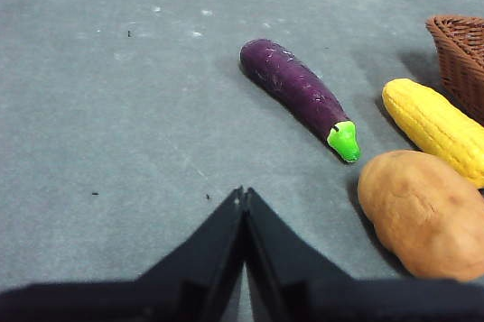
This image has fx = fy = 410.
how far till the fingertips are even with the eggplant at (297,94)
8.8 inches
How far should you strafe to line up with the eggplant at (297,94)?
right by 1.8 inches
